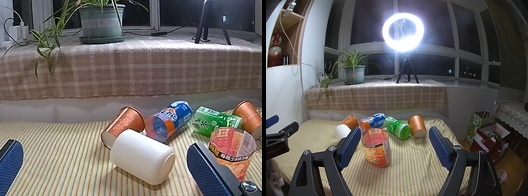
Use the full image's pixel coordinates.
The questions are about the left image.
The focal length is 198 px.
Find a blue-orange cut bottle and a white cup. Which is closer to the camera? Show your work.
Blue-orange cut bottle: at (169, 122), depth ≈ 40.1 cm
White cup: at (143, 161), depth ≈ 28.9 cm
Compare the depths: 28.9 < 40.1
Closer: white cup
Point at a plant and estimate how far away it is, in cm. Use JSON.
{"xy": [100, 19], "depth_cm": 55.6}
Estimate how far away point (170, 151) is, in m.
0.289
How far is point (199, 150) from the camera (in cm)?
9.2
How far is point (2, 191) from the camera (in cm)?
7.8
